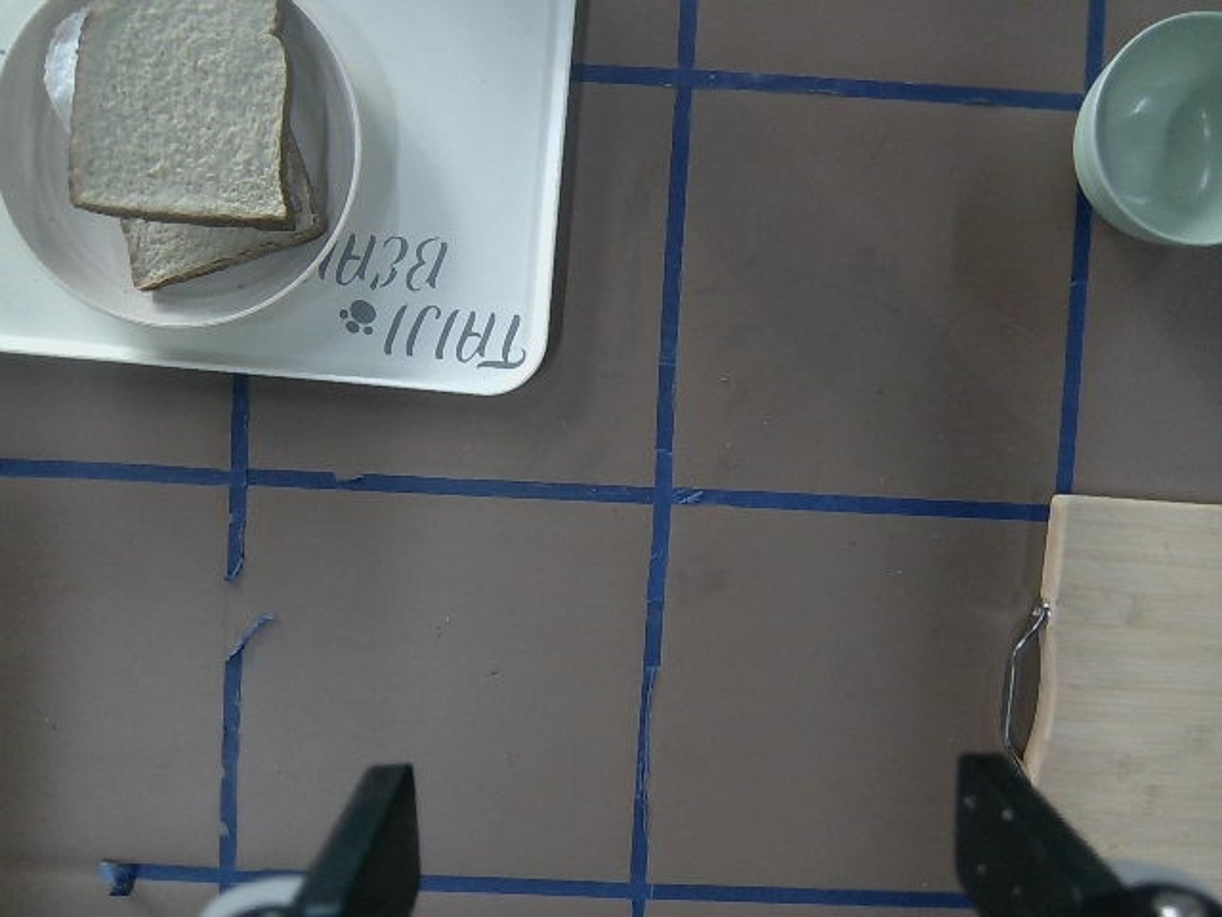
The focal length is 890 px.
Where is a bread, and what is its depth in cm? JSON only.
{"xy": [180, 104], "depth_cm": 45.7}
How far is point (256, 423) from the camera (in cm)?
50.9
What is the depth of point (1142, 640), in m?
0.516
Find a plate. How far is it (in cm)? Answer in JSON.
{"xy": [73, 243], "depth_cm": 50.2}
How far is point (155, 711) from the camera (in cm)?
51.3
